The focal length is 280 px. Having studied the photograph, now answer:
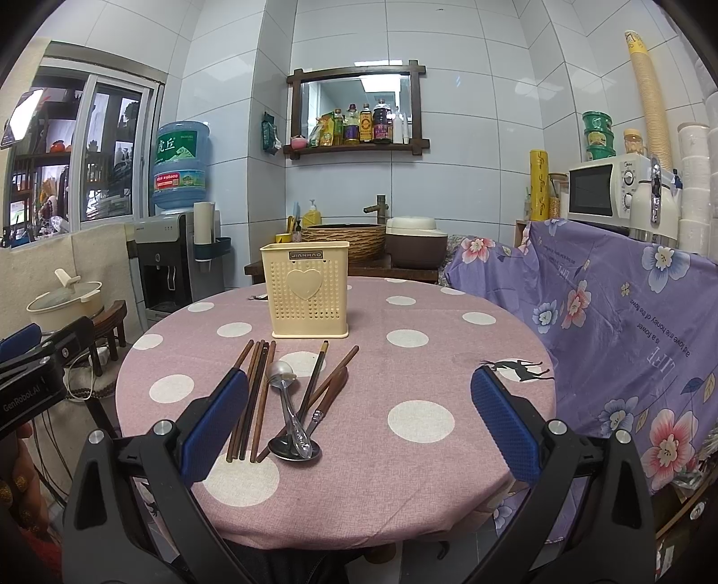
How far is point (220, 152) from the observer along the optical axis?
1.056 m

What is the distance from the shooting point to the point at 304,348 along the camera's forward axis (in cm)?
43.2

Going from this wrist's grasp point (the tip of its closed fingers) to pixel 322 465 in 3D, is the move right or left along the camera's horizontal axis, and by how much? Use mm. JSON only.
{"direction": "left", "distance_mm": 33}

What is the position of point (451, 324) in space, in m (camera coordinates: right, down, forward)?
(0.183, 0.066, 0.518)

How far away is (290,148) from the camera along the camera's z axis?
52.12 inches

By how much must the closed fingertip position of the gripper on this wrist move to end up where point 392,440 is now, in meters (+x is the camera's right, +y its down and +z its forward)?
(0.032, 0.110, 0.111)

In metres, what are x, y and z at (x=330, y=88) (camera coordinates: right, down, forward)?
(-0.161, -1.156, 1.264)

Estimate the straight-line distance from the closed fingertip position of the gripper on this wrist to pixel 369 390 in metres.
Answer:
0.215

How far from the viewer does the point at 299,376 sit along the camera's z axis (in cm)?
35.4

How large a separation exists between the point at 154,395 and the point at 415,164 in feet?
4.733

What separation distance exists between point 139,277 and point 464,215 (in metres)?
1.658

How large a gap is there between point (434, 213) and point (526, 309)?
0.720 meters

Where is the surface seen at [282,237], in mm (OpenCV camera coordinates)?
(-390, -268, 1350)

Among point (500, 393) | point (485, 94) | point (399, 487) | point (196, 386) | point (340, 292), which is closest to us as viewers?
point (500, 393)

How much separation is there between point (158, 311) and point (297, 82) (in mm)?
1435

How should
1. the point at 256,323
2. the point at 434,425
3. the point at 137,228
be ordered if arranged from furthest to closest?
1. the point at 137,228
2. the point at 256,323
3. the point at 434,425

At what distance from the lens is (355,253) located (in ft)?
3.596

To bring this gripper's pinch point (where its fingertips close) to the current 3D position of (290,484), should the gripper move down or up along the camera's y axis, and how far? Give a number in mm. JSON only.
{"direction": "down", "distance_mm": 127}

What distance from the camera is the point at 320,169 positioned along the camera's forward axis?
4.620ft

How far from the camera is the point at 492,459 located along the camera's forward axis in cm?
19.9

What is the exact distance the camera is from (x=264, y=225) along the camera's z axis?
1.272 meters

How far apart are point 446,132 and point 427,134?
10.5cm

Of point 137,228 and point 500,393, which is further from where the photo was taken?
point 137,228

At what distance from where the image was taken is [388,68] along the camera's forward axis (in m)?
1.136

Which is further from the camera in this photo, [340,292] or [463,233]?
[463,233]

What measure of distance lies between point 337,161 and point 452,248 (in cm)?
79.1

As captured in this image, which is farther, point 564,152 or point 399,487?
point 564,152
